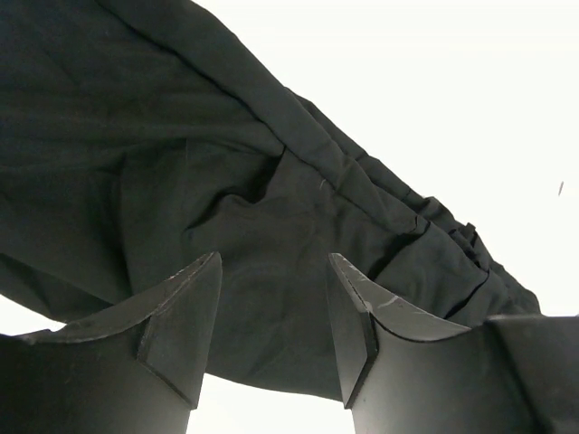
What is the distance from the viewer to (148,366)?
2.89 inches

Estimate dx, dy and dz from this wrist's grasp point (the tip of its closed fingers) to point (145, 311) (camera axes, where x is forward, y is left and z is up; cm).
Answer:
(-6.6, 2.9, -0.5)

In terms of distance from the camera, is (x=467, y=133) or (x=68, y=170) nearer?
(x=68, y=170)

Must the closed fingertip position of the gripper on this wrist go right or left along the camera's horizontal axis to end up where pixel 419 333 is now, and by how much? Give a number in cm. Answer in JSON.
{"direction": "right", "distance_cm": 3.0}

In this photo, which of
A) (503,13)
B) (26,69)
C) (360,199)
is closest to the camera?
(26,69)

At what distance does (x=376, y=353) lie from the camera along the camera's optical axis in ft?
0.24

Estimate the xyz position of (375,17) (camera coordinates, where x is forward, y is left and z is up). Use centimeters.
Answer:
(31.9, -7.6, 18.6)

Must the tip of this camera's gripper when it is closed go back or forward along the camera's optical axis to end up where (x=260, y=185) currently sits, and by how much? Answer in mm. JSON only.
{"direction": "forward", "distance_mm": 127}

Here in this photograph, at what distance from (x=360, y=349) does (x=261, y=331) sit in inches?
8.51

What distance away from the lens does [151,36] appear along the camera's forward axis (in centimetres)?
22.8

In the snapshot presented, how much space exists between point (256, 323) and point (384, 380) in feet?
0.76

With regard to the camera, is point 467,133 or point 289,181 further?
point 467,133

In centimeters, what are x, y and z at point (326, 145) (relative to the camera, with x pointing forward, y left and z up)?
(28.9, -2.8, 6.3)

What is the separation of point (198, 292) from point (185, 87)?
0.18 metres

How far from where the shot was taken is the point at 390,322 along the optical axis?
7.6 cm

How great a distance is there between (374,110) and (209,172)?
0.18m

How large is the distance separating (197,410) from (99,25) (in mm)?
297

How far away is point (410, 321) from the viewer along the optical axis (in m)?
0.08

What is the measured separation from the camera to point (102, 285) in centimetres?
23.0

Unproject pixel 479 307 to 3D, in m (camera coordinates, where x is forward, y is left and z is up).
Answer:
(0.402, -0.215, -0.098)

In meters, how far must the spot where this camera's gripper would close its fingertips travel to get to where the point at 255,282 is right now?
0.14

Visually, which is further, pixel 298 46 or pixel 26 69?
pixel 298 46

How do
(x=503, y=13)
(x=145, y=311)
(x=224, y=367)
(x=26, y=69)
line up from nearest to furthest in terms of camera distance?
(x=145, y=311) < (x=26, y=69) < (x=224, y=367) < (x=503, y=13)

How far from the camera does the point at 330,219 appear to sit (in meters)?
0.31

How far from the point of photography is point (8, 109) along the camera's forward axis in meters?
0.20

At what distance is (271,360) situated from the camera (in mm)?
298

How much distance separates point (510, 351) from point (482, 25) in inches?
18.57
